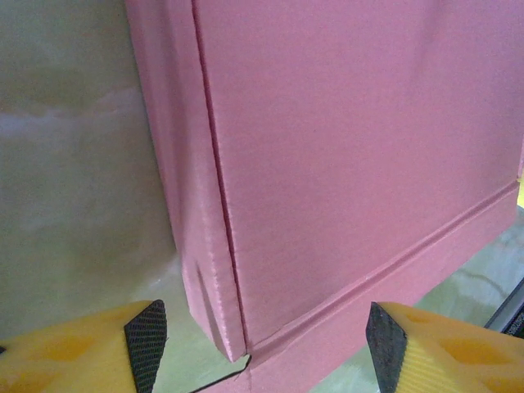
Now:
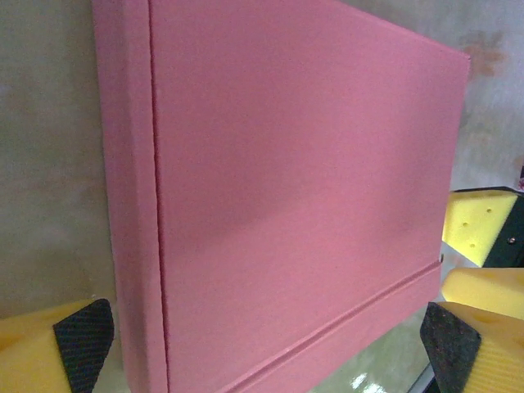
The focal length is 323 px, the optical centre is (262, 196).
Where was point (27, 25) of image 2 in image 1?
out of view
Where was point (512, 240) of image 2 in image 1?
out of view
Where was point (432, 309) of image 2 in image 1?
on the gripper
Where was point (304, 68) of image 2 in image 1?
out of view
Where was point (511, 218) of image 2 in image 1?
out of view
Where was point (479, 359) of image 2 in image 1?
on the gripper
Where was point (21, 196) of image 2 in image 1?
out of view
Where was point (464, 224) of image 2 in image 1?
out of view
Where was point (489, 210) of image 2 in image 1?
out of view
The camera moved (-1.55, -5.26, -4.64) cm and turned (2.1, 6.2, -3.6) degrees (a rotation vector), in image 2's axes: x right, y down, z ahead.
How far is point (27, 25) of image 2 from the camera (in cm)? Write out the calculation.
In image 1: out of view, so can't triangulate
Depth ≈ 7.7 cm
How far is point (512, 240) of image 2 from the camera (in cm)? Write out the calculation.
In image 1: out of view, so can't triangulate
Depth ≈ 22.3 cm
